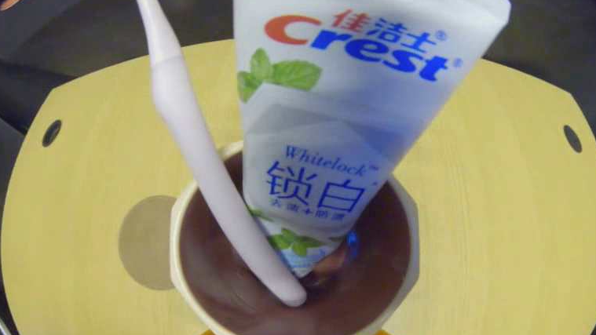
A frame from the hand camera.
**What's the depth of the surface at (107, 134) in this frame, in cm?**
24.1 centimeters

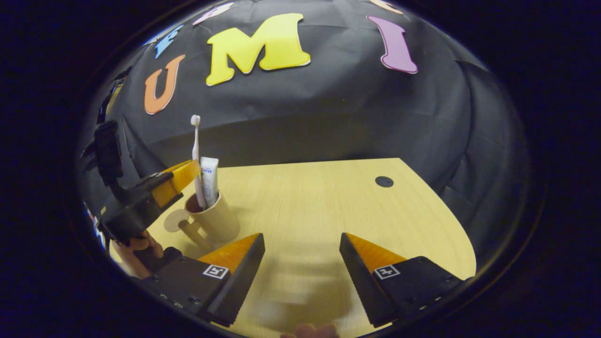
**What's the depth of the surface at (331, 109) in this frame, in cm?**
38.5 centimeters

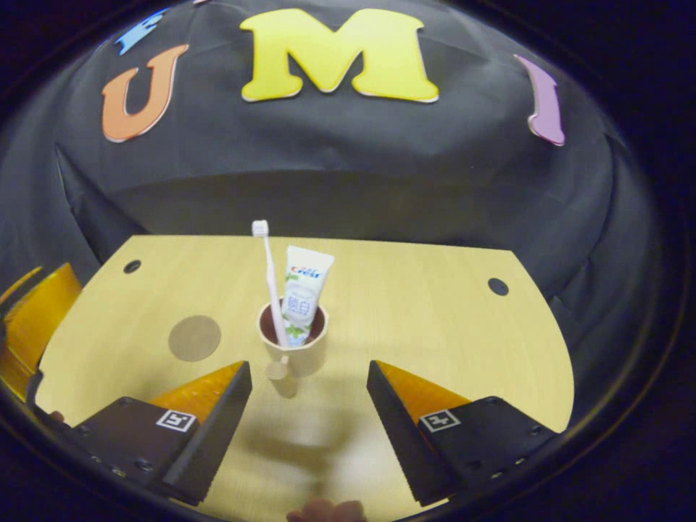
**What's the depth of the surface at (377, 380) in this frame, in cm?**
12.7 centimeters

